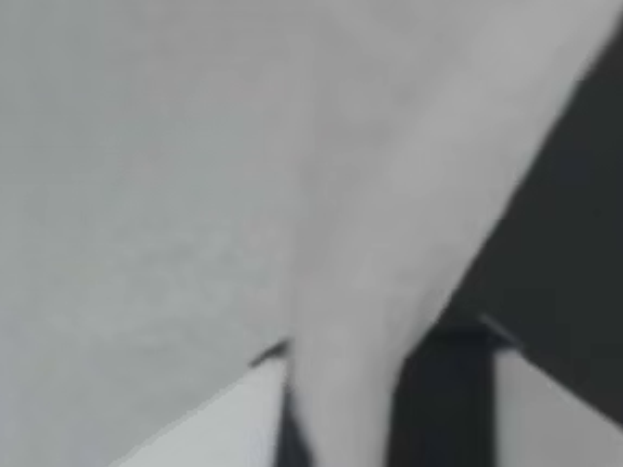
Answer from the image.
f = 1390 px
Q: Depth of the spot at pixel column 181, row 18 from the viewer?
A: Roughly 270 mm
Q: Need depth of the sheet at column 16, row 237 from the camera.
A: Roughly 239 mm
Q: is the spot at pixel column 22, row 81 closer than 550 mm to the camera
A: Yes
